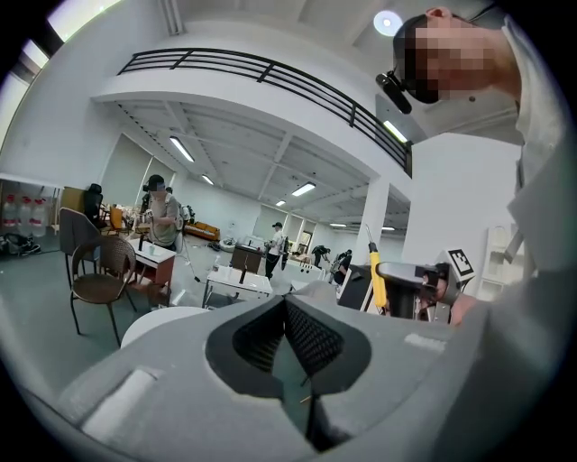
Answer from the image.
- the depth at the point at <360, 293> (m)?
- Estimated at 1.099 meters.
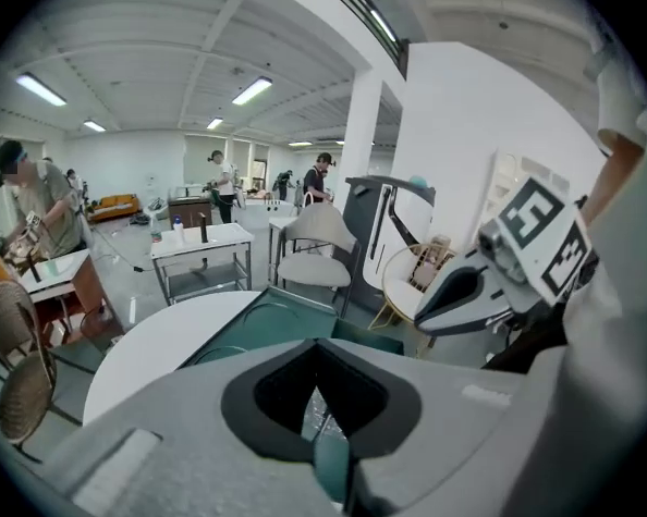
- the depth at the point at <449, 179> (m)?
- Estimated at 1.819 meters.
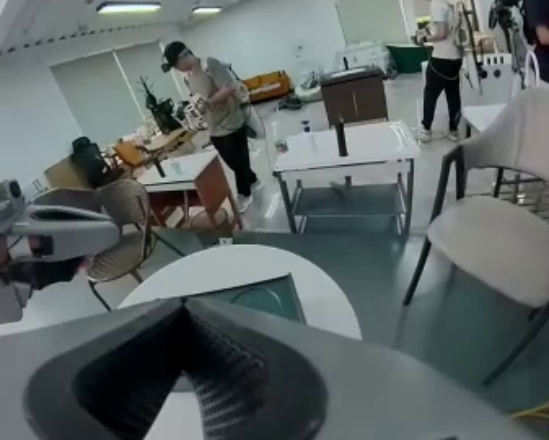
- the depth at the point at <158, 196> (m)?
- Estimated at 1.879 meters.
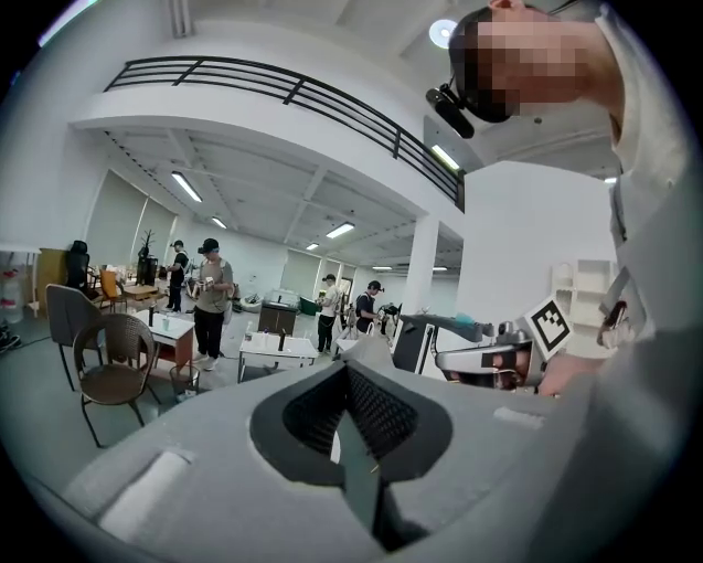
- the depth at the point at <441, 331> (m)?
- Estimated at 1.197 meters.
